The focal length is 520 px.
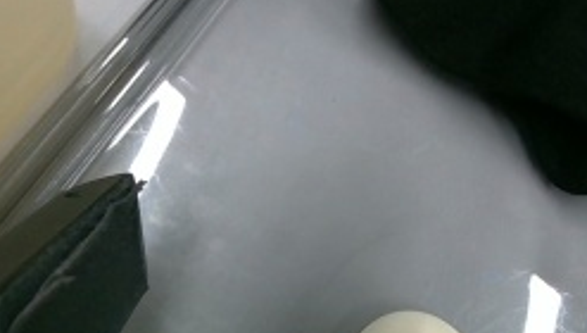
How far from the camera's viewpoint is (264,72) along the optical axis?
5.70 inches

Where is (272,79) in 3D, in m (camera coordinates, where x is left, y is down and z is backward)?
(0.006, -0.024, -0.144)

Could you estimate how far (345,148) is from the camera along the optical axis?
0.141 meters

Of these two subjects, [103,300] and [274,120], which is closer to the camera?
[103,300]

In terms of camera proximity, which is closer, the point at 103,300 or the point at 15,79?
the point at 103,300

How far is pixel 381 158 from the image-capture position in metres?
0.142

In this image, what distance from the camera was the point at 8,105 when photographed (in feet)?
0.377

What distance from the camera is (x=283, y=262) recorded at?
0.409 ft

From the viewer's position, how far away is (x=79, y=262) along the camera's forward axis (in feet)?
0.240

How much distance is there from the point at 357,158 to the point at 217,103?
0.040 metres

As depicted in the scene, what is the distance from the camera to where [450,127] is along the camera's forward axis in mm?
151

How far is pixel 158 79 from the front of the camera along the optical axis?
0.448 ft

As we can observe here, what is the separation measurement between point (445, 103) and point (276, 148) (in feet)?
0.183

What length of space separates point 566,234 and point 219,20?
0.387 ft

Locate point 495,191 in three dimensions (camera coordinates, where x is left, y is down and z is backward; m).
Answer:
(-0.059, 0.007, -0.146)

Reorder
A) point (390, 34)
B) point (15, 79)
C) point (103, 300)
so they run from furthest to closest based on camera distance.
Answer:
point (390, 34), point (15, 79), point (103, 300)
